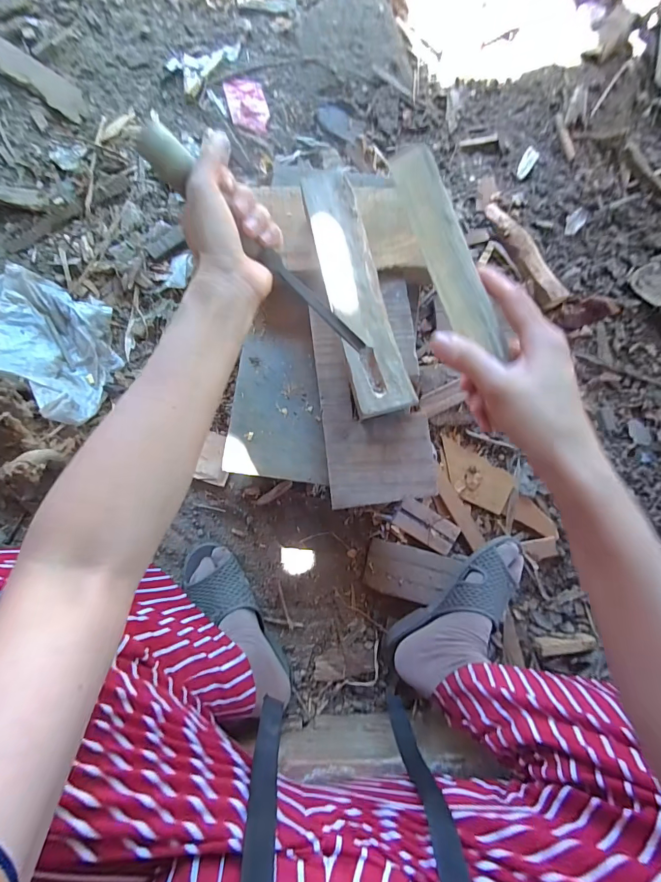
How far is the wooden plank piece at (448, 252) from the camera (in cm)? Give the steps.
Edges: (410, 145), (499, 359)
Physical span ≈ 16.9 cm
Span in the image = √((499 - 410)² + (359 - 145)²) = 232 px
Focal length ≈ 390 px
Depth = focal length × physical span / span in the image = 390 × 16.9 / 232 = 28.4 cm
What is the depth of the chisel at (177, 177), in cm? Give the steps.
Edges: (147, 122), (359, 353)
Physical span ≈ 27.5 cm
Span in the image = √((359 - 147)² + (353 - 122)²) = 314 px
Depth = focal length × physical span / span in the image = 390 × 27.5 / 314 = 34.2 cm
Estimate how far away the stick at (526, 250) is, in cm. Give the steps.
Edges: (489, 204), (559, 306)
Physical span ≈ 21.9 cm
Span in the image = √((559 - 489)² + (306 - 204)²) = 124 px
Depth = focal length × physical span / span in the image = 390 × 21.9 / 124 = 68.9 cm
